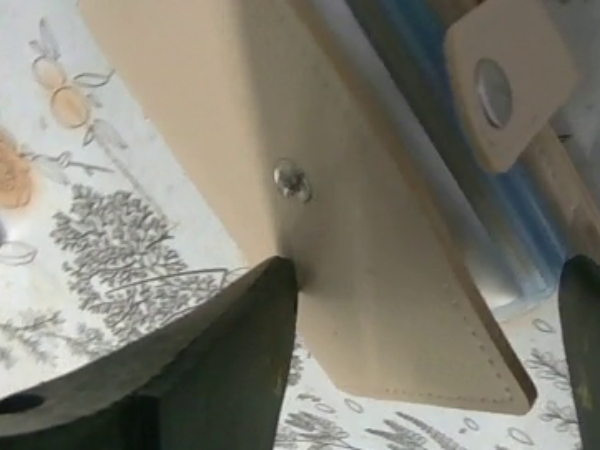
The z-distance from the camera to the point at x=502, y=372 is 132 millimeters.
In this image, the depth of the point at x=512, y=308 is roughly 148 millimeters.
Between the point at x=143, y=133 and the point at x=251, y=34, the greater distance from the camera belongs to the point at x=143, y=133.
